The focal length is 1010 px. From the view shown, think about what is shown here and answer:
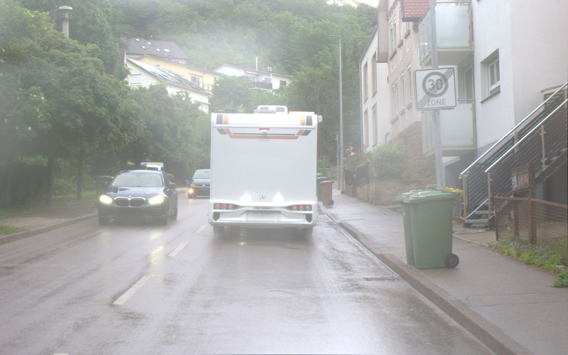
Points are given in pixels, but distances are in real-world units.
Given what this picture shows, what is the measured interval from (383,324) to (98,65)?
23.0 m

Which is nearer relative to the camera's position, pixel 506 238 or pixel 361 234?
pixel 506 238

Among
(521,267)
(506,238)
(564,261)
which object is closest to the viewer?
(564,261)

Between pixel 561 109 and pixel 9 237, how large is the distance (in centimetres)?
1116

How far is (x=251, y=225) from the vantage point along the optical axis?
2034 centimetres

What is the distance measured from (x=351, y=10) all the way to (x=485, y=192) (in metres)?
4.84

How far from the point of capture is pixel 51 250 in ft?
60.3

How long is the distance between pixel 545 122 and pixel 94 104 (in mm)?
13841

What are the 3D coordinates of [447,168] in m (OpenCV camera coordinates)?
(6.00, -0.19, 36.78)

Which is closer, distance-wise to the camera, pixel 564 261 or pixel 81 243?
pixel 564 261

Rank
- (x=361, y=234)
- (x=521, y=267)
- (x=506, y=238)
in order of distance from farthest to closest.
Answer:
1. (x=361, y=234)
2. (x=506, y=238)
3. (x=521, y=267)

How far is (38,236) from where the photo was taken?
71.0ft

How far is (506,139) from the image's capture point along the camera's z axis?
25.6m

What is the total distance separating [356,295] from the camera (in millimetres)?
12122

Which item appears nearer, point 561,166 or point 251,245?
point 251,245

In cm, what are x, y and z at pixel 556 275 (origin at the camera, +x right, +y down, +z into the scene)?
(349, 129, 1289)

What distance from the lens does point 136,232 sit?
2303cm

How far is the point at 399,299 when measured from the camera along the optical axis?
11.7m

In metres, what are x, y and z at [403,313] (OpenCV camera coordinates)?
(1.26, 1.45, 10.55)

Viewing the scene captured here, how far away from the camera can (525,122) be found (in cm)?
2359

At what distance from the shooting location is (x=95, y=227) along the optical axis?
2534 centimetres

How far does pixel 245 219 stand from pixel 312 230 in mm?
1365

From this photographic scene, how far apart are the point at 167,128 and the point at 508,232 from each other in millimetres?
39731
